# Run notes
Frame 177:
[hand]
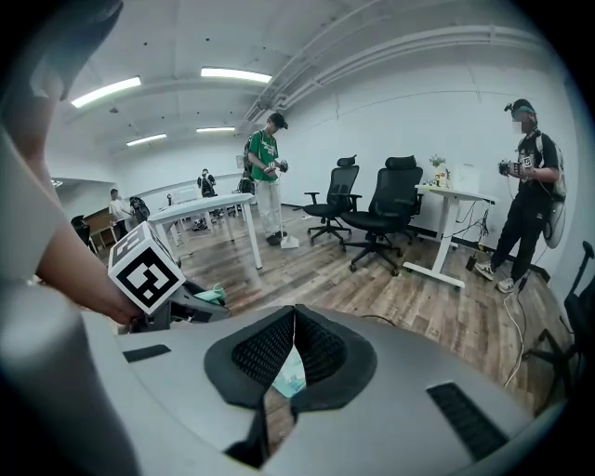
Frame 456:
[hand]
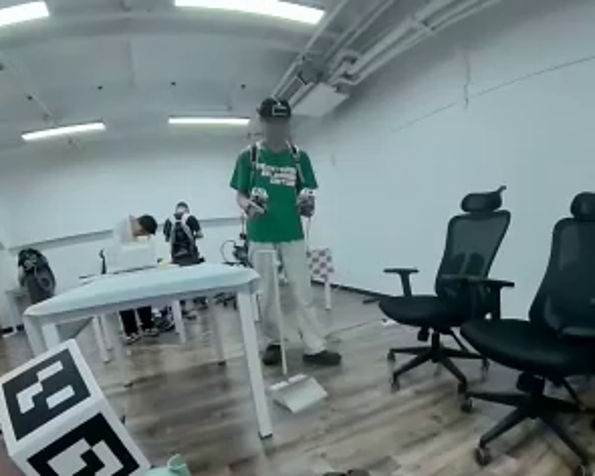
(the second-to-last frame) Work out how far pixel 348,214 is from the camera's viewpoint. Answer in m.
The camera is 1.30 m from pixel 348,214.
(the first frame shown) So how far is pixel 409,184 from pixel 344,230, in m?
Roughly 1.14 m in a straight line.
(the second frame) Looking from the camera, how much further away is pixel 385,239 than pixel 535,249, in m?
Pixel 385,239 is farther by 1.70 m.
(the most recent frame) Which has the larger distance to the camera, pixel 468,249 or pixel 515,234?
Pixel 515,234 is deeper.
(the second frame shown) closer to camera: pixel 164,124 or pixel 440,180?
Pixel 440,180 is the nearer one.
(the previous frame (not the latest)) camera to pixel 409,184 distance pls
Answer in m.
Its depth is about 1.09 m.
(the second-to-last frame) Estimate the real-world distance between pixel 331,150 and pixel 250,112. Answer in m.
The distance is about 2.51 m.
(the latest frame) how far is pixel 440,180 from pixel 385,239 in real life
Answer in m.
They're about 1.03 m apart.
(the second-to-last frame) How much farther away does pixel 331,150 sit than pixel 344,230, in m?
Pixel 331,150 is 0.50 m farther back.
